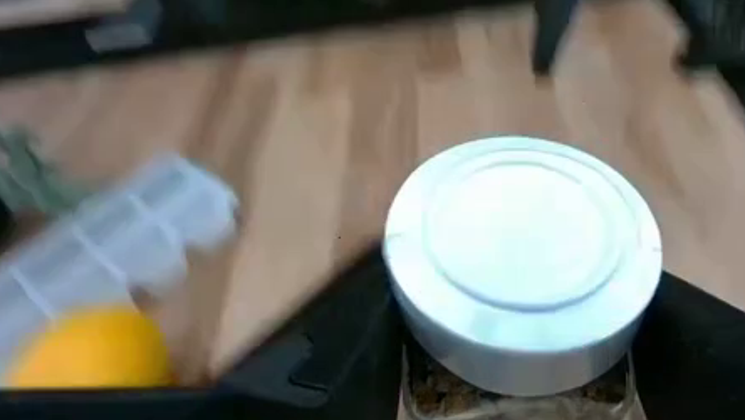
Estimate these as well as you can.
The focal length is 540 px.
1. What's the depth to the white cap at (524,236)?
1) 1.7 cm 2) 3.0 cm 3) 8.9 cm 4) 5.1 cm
3
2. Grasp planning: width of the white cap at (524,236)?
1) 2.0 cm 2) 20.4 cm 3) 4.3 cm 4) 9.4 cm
3
